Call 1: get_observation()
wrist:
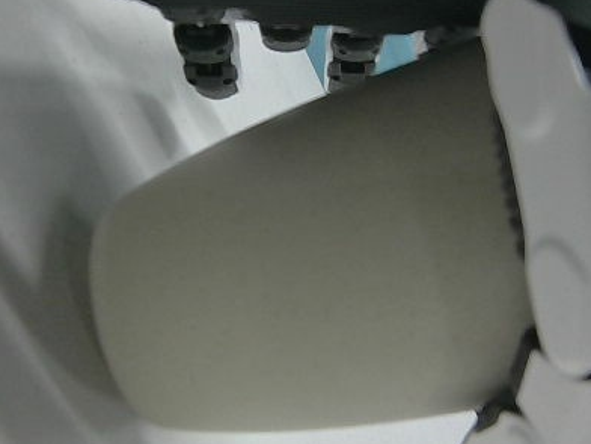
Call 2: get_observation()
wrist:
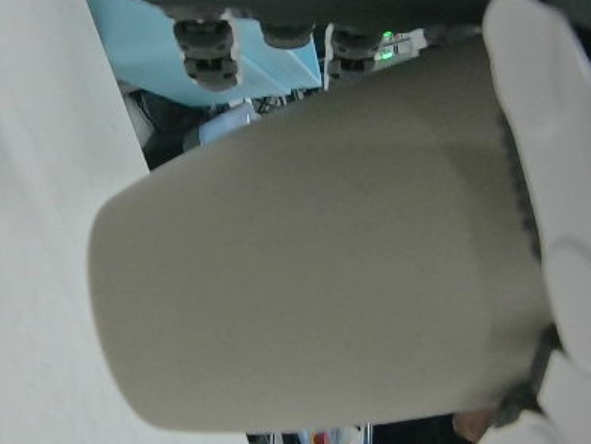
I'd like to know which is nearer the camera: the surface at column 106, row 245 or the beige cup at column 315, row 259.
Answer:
The beige cup at column 315, row 259 is nearer.
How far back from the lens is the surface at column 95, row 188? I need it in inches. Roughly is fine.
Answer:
The depth is 17 inches.
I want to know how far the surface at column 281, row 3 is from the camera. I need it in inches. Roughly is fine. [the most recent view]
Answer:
I'd say 4 inches.
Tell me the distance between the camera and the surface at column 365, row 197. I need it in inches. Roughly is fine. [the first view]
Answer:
4 inches, roughly.
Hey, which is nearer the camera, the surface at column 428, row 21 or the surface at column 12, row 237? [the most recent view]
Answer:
The surface at column 428, row 21 is closer to the camera.
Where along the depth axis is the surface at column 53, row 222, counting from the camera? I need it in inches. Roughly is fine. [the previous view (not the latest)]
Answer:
Depth: 6 inches.
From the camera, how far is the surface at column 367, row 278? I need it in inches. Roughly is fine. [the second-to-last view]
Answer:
Around 4 inches.
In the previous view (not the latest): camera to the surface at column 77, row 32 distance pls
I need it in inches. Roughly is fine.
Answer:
About 8 inches from the camera.
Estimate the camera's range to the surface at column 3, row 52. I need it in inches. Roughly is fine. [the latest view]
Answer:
Roughly 14 inches.
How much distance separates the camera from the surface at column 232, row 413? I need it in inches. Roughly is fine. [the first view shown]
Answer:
Roughly 5 inches.
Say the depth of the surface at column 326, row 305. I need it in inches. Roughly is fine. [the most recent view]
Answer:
The camera is 5 inches from the surface at column 326, row 305.
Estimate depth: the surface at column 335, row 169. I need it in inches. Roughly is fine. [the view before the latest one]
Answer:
It's about 4 inches away.
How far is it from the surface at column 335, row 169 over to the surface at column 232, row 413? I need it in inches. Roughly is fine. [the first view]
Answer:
Roughly 2 inches.
